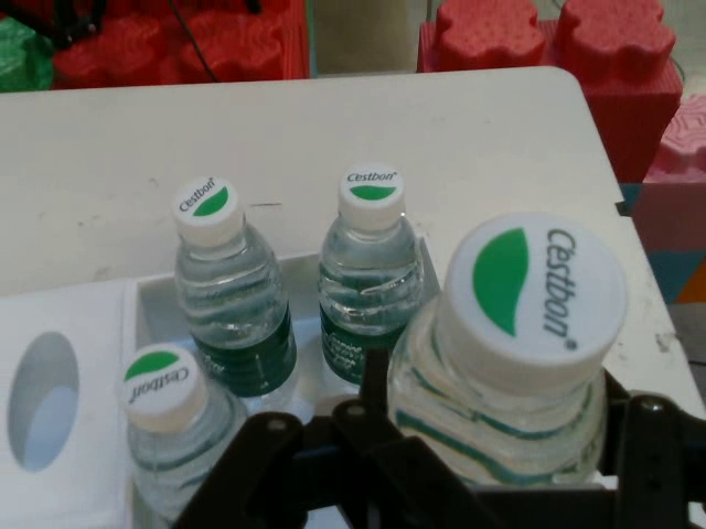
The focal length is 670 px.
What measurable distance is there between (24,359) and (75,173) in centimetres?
24.1

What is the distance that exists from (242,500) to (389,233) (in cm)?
23.3

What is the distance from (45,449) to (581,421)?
0.357 metres

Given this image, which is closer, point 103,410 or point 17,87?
point 103,410

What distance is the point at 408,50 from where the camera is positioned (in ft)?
4.863

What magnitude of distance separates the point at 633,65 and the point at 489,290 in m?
0.758

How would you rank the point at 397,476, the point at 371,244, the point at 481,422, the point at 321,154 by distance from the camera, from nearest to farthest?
the point at 397,476
the point at 481,422
the point at 371,244
the point at 321,154

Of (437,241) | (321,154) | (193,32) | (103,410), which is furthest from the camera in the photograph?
(193,32)

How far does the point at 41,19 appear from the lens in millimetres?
758

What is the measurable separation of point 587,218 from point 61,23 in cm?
62.2

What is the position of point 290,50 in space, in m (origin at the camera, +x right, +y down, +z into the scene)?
(-0.075, -0.255, 0.799)

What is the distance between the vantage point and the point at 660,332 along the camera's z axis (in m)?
0.485

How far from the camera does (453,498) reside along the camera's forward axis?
99 mm

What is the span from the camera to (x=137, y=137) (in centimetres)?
62.3

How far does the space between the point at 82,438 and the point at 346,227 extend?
0.187 m

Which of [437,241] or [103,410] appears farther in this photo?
[437,241]

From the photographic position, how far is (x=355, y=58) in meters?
1.489

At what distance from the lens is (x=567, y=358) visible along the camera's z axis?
0.404ft

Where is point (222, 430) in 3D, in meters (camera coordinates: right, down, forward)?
(-0.056, 0.072, 0.288)

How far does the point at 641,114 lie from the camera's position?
0.806 m

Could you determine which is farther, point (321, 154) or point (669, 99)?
point (669, 99)

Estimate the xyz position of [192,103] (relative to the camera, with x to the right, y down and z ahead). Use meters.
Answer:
(-0.156, -0.156, 0.650)

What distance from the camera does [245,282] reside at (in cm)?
34.5
